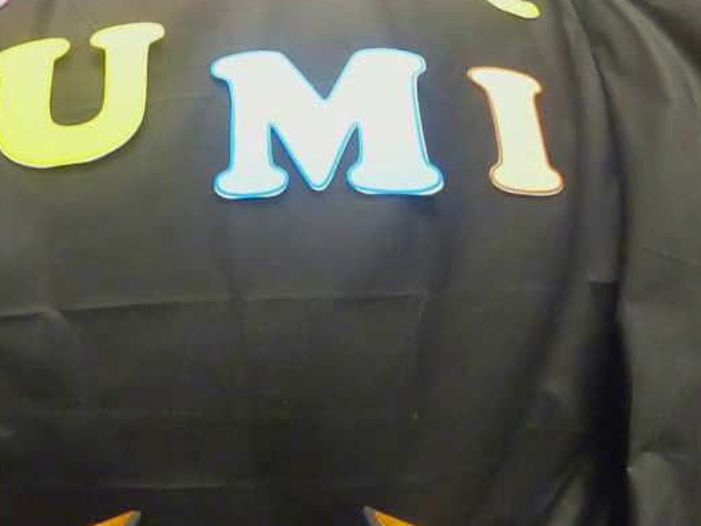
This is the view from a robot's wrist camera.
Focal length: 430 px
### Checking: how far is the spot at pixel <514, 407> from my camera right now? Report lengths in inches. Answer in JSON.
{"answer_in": 30.1}

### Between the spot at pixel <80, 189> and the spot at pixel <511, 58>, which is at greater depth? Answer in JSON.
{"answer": "spot at pixel <511, 58>"}

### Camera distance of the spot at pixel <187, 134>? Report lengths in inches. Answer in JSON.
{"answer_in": 24.9}

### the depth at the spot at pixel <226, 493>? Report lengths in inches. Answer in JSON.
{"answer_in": 25.7}

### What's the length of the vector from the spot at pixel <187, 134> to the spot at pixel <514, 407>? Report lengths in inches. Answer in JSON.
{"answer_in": 32.0}

